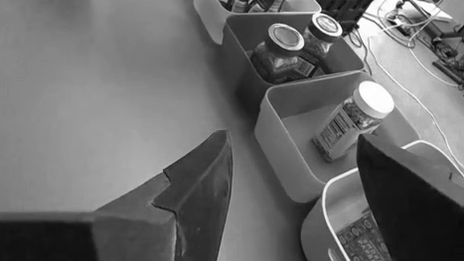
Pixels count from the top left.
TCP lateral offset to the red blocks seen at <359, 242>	right: 75 mm
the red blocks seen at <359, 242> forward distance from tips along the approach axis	144 mm
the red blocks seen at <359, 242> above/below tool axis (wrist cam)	down: 192 mm
